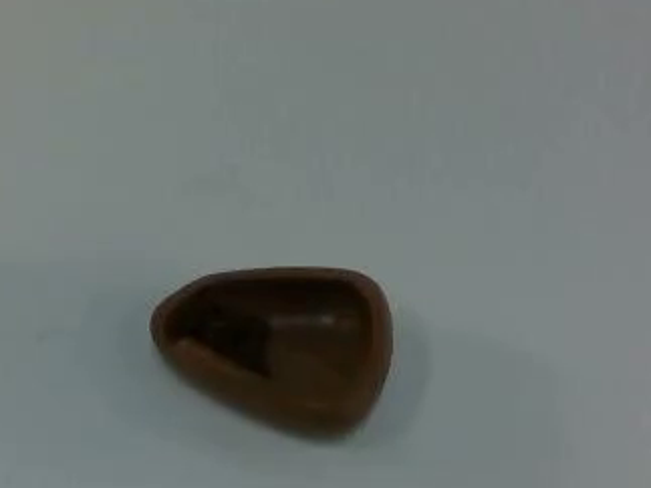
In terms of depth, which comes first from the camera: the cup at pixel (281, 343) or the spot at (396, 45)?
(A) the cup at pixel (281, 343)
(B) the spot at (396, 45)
A
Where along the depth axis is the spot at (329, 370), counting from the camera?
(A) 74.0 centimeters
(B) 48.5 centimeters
B
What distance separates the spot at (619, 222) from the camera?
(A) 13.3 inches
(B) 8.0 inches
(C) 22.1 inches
C
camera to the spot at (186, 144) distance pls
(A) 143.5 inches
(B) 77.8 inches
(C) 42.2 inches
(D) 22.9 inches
D
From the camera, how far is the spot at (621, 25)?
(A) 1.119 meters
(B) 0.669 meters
B
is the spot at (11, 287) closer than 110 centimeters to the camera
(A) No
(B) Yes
B
